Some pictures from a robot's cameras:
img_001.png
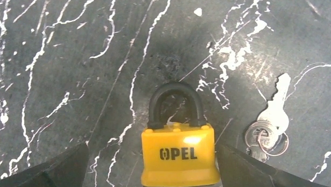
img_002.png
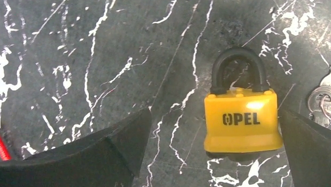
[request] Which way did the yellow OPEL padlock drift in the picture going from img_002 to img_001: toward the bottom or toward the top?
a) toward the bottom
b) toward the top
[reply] a)
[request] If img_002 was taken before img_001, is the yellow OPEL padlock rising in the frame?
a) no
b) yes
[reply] a)
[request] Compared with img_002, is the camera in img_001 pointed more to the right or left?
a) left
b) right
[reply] b)
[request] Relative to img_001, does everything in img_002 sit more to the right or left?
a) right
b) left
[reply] a)
